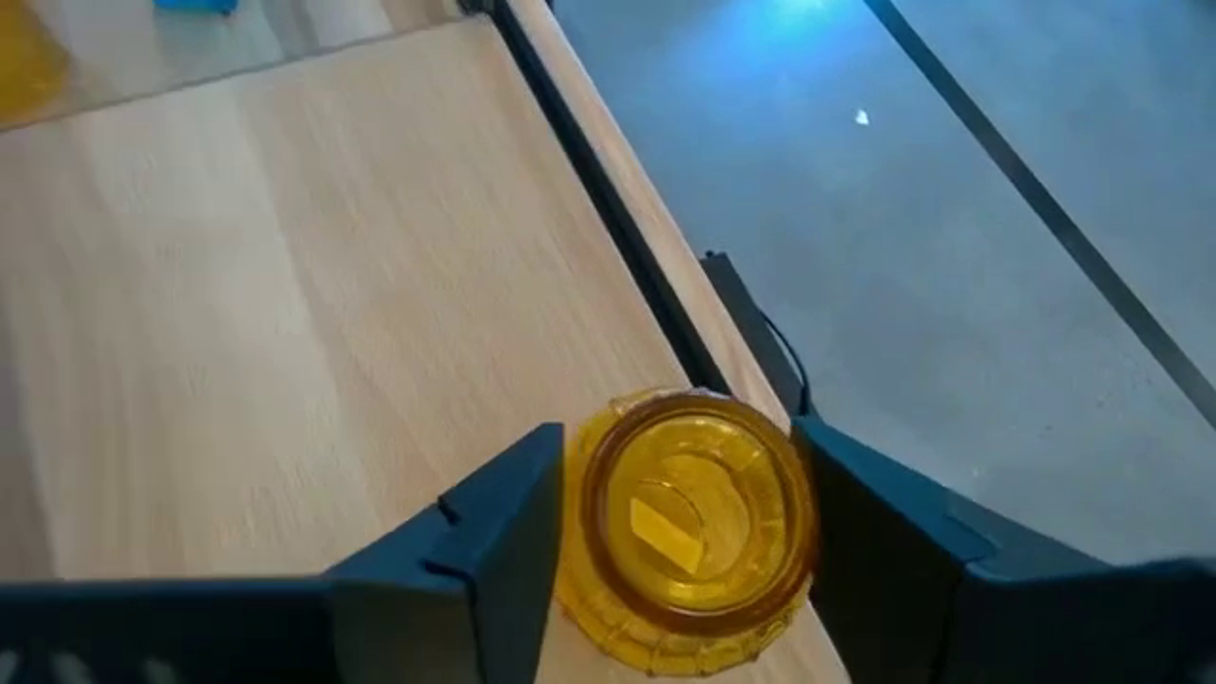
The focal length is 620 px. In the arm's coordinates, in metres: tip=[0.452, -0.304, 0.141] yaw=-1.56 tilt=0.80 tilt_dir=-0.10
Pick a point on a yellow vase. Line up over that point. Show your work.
Yellow vase: at (31, 54)
Spot straight below the gripper: (681, 447)
Error right in the picture: about -0.262 m
Error up in the picture: about 0.202 m
Picture right, in the arm's axes = (cos(yaw), sin(yaw)) = (cos(-1.56), sin(-1.56)) = (0.011, -1.000)
Picture up, in the arm's axes = (-sin(yaw), cos(yaw)) = (1.000, 0.011)
Move = error right * picture right + error up * picture up = -0.262 * (0.011, -1.000) + 0.202 * (1.000, 0.011) = (0.199, 0.264) m
Target = tip + move = (0.452, -0.304) + (0.199, 0.264) = (0.651, -0.040) m
Length of the move = sqrt(0.199^2 + 0.264^2) = 0.331 m
Lined up to begin with (within 0.02 m)? 0.331 >= 0.02, so no
